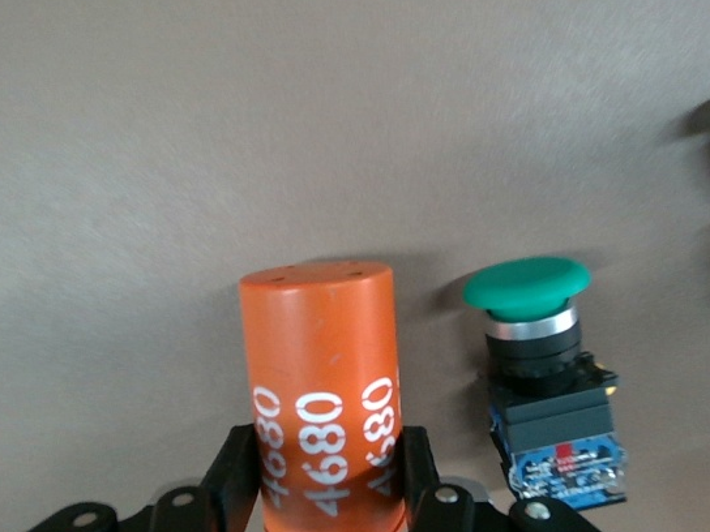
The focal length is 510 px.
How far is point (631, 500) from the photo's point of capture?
18.3cm

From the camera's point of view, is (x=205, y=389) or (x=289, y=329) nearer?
(x=289, y=329)

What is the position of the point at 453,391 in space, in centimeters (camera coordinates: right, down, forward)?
(3.5, 4.5, 18.1)

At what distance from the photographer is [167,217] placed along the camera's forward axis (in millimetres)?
178

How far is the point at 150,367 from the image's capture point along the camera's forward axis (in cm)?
18.5

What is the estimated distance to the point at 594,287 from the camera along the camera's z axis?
0.571ft

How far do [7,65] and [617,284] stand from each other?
224 millimetres

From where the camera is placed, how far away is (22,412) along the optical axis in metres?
0.190

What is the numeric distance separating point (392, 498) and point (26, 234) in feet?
0.508

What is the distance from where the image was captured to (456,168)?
17.1 centimetres

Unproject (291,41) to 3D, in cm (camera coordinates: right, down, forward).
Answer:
(-2.1, -7.6, 16.9)

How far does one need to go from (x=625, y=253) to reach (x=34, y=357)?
0.707 ft

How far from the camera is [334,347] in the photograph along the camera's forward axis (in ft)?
0.431

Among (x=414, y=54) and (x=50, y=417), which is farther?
(x=50, y=417)

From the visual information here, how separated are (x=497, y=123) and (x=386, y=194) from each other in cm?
4.4

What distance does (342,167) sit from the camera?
0.568 feet

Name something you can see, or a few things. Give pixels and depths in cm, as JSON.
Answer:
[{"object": "green-capped button", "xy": [543, 361], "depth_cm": 15.0}, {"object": "cylinder", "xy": [319, 374], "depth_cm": 13.2}]

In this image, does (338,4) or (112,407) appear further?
(112,407)
